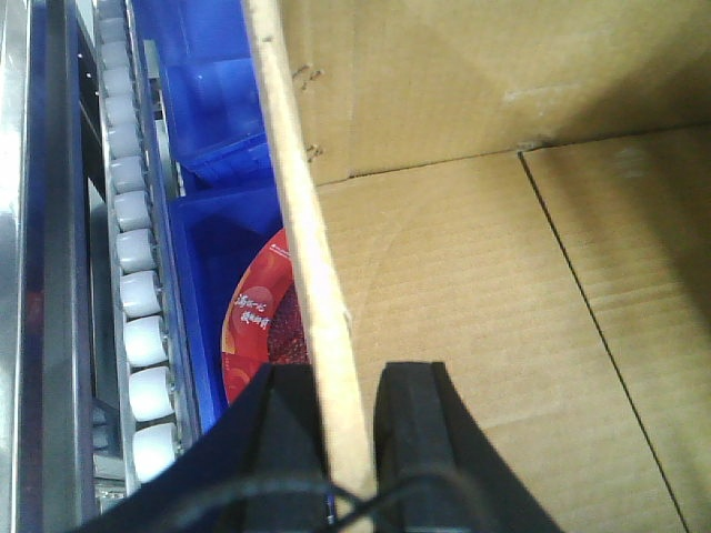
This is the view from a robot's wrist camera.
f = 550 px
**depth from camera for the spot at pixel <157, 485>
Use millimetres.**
74 mm.

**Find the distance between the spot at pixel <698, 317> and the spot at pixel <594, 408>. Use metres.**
0.086 m.

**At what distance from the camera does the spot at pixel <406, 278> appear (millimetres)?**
309 mm.

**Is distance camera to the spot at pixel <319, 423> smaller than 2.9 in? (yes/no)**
No.

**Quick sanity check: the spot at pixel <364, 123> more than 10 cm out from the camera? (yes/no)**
Yes.

